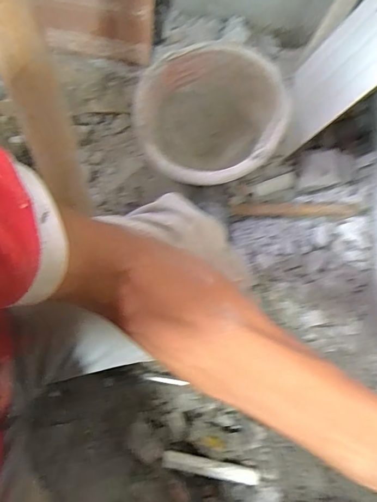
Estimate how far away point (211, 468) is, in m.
0.58
